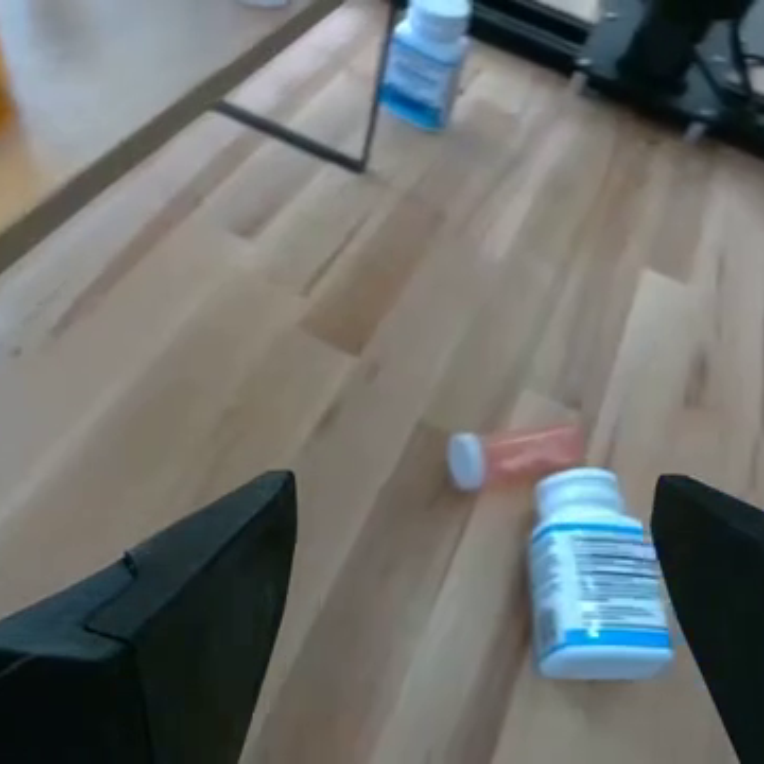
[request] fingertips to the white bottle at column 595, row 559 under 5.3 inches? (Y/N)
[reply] N
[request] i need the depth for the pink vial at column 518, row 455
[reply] ~13.5 inches
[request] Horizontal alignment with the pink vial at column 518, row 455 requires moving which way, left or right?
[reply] right
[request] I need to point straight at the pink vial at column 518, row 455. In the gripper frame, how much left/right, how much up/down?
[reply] 1.4 inches to the right and 3.7 inches down
